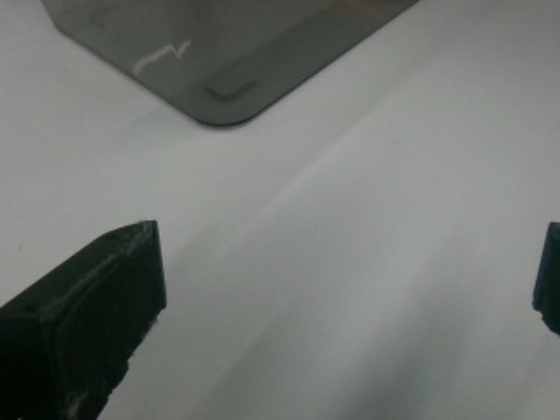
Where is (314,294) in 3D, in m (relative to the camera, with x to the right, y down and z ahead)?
(0.012, 0.030, 0.135)

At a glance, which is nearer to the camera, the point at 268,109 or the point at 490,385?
the point at 490,385

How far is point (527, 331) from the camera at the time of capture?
0.123 meters

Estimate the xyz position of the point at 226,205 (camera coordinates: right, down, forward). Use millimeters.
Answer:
(-22, -2, 160)

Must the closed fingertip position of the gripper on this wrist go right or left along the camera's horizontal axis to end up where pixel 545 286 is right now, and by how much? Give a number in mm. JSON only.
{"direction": "right", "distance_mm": 40}

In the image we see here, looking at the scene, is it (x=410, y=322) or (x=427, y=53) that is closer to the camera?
(x=410, y=322)

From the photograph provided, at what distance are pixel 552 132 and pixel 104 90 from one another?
23.1 cm

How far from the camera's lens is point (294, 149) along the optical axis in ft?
0.580

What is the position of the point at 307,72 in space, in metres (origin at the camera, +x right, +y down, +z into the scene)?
(0.015, -0.076, 0.208)

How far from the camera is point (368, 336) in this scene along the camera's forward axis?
0.125 metres

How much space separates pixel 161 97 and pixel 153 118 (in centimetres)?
1.5

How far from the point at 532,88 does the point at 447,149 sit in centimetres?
7.7

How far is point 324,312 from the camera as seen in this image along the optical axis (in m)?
0.131

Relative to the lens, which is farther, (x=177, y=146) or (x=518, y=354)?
(x=177, y=146)

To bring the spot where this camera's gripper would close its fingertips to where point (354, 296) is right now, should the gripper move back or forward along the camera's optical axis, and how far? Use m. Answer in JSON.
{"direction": "forward", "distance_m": 0.023}

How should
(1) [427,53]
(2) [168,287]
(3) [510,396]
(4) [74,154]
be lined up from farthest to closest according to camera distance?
(1) [427,53] > (4) [74,154] > (2) [168,287] > (3) [510,396]

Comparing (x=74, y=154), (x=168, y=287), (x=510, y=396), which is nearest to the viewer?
(x=510, y=396)

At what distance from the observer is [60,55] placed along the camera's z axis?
0.745 feet

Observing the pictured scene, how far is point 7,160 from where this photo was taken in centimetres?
18.0

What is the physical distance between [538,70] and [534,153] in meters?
0.071

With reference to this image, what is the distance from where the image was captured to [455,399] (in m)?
0.112

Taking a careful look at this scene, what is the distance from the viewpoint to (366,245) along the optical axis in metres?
0.145

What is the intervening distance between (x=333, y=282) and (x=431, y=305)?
0.036 metres

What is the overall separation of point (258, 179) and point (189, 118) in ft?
0.175

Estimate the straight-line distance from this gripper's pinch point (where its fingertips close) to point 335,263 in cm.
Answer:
3.4

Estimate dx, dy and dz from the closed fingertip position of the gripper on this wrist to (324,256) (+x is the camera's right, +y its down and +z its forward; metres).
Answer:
(-0.003, 0.011, 0.033)

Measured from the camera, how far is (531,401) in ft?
0.362
